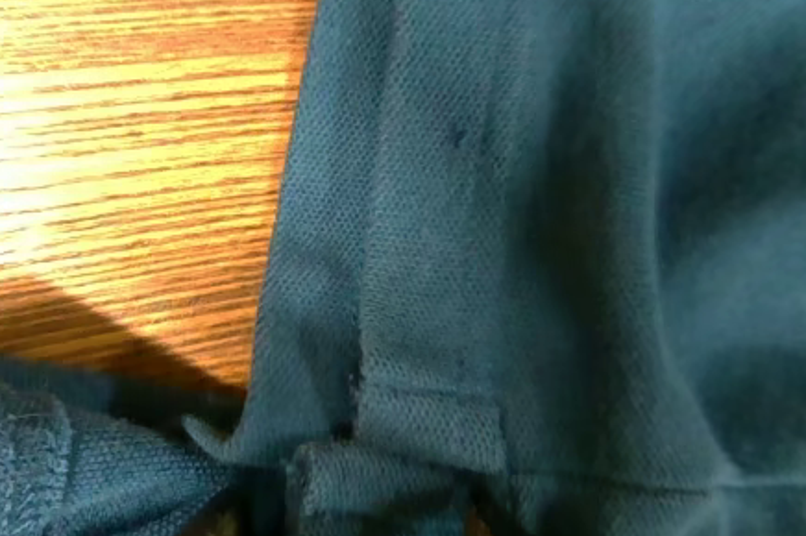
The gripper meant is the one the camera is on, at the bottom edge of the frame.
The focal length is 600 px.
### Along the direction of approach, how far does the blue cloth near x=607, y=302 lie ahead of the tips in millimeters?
22 mm.

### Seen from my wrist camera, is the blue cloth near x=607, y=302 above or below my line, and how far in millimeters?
Up: 28 mm.

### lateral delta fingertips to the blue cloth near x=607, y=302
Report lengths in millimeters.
Right: 44 mm.

